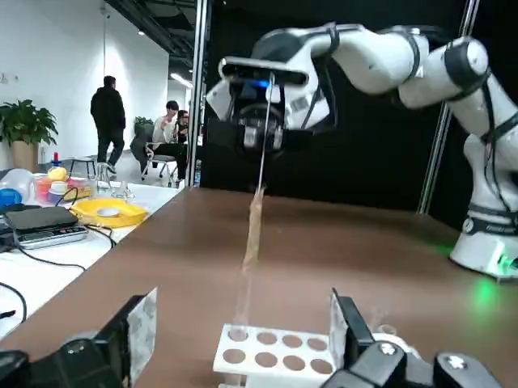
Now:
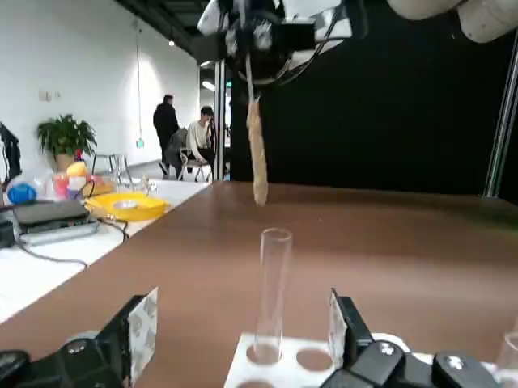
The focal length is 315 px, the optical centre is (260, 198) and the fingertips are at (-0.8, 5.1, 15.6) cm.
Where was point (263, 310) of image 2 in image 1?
[238, 311]
